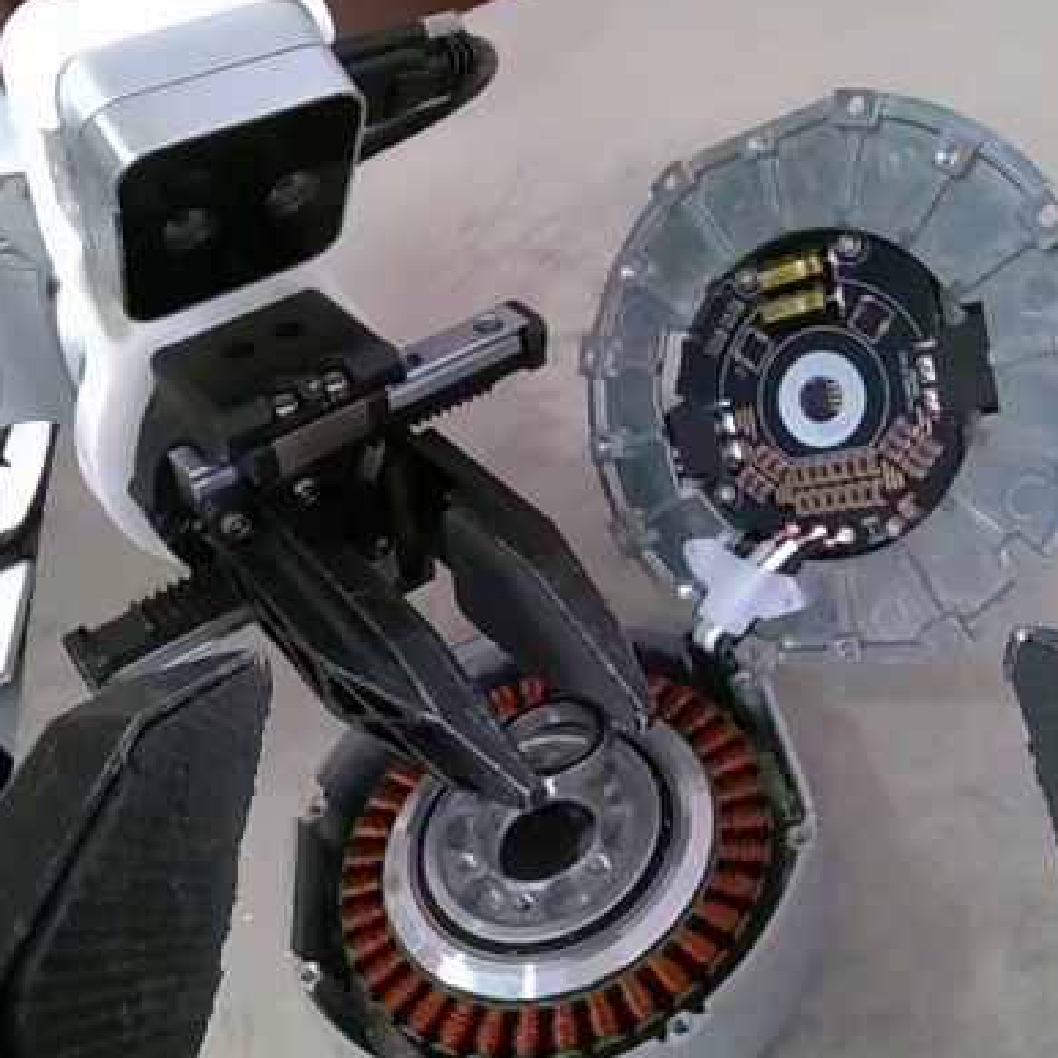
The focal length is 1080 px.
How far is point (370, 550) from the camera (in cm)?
20.8
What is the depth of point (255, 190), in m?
0.163
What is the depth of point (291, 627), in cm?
17.4
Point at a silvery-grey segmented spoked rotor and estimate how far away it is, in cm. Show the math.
Location: (848, 359)
Edges: (812, 104), (893, 653)
Apparent size = √((893 − 812)² + (653 − 104)²) = 555 px
True size ≈ 8.6 cm
Depth = focal length × true size / apparent size = 1080 × 8.6 / 555 = 16.7 cm
